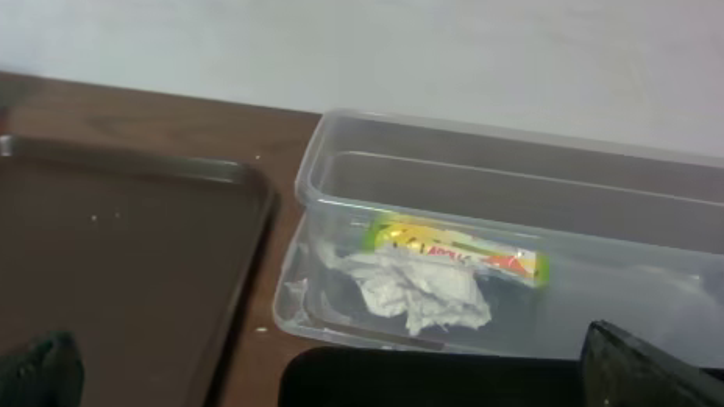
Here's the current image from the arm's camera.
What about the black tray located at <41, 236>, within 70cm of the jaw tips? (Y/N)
Y
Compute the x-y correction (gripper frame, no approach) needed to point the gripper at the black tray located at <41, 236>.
21.2cm to the left, then 12.1cm down
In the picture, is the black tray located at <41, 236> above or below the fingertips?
above
